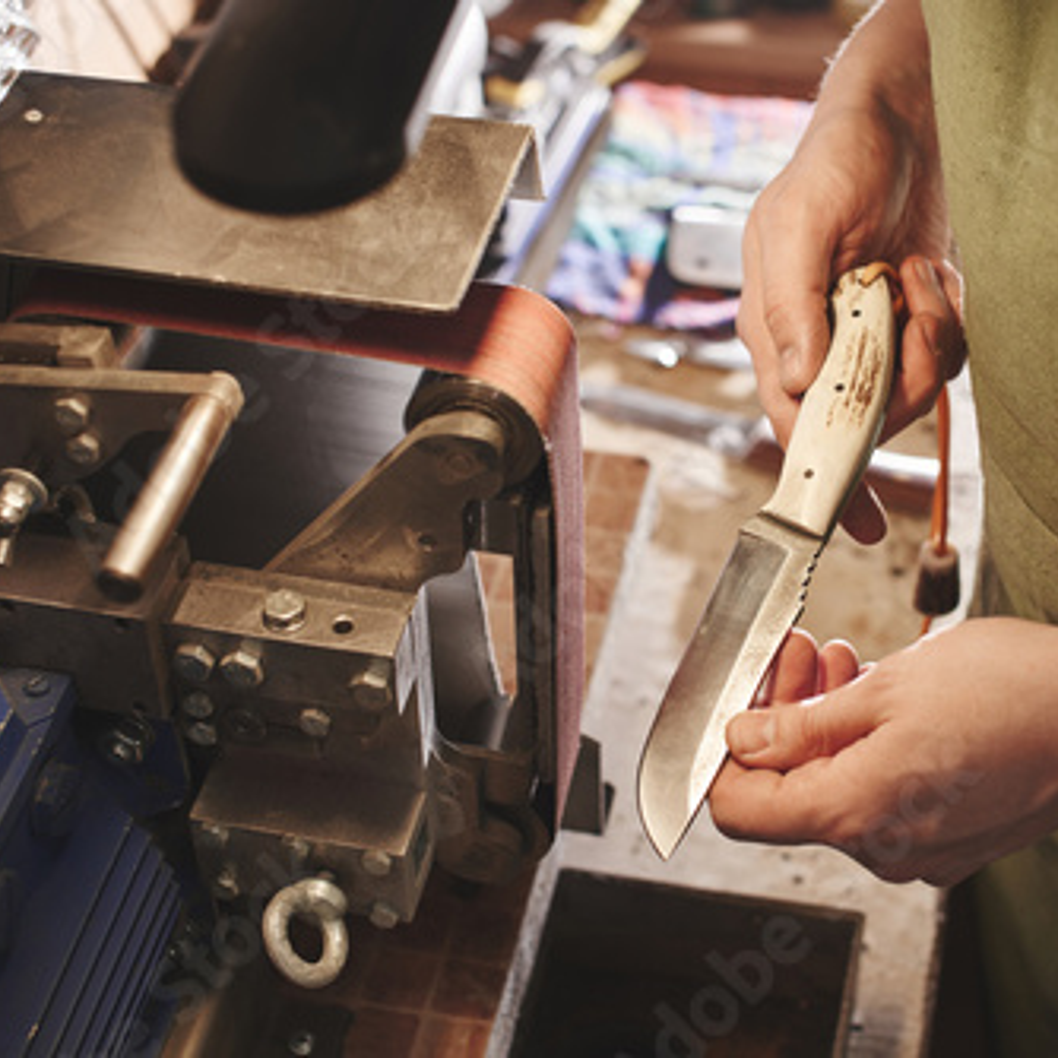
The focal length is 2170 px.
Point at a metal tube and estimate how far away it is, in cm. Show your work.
Pixel: (166, 495)
Endpoints: (112, 597), (216, 397)
Span in pixels = sqrt((216 - 112)**2 + (597 - 397)**2) = 225 px
Real span ~ 7.4 cm
Distance = focal length * real span / span in pixels = 2170 * 7.4 / 225 = 71.4 cm
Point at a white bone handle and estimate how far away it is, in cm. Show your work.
Pixel: (841, 403)
Endpoints: (806, 530), (885, 267)
Span in pixels = sqrt((885 - 806)**2 + (530 - 267)**2) = 275 px
Real span ~ 10.8 cm
Distance = focal length * real span / span in pixels = 2170 * 10.8 / 275 = 85.2 cm
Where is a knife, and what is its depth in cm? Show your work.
Pixel: (771, 559)
Endpoints: (650, 837), (891, 274)
Span in pixels = sqrt((891 - 650)**2 + (837 - 274)**2) = 612 px
Real span ~ 23.5 cm
Distance = focal length * real span / span in pixels = 2170 * 23.5 / 612 = 83.3 cm
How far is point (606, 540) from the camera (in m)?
1.187
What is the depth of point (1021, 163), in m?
0.779
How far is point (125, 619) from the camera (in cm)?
77.9
